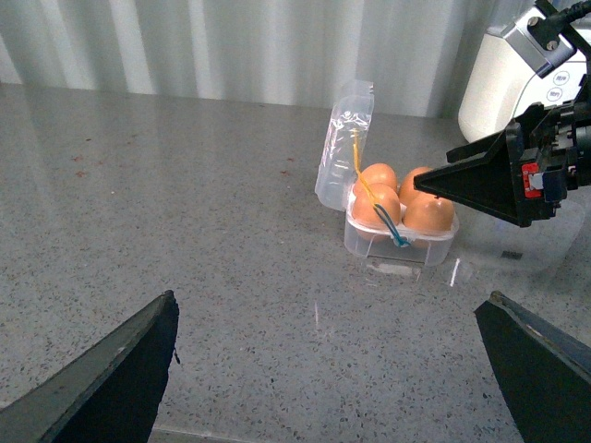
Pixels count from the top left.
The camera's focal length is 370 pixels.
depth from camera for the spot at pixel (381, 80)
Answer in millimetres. 729 millimetres
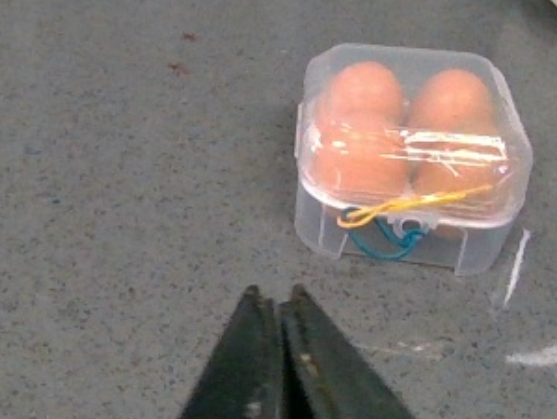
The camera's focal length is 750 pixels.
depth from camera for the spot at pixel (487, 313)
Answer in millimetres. 334 millimetres
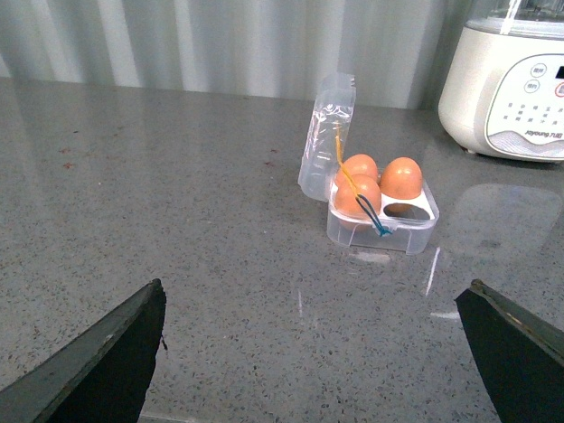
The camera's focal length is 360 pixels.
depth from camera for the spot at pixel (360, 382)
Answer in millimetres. 221 millimetres
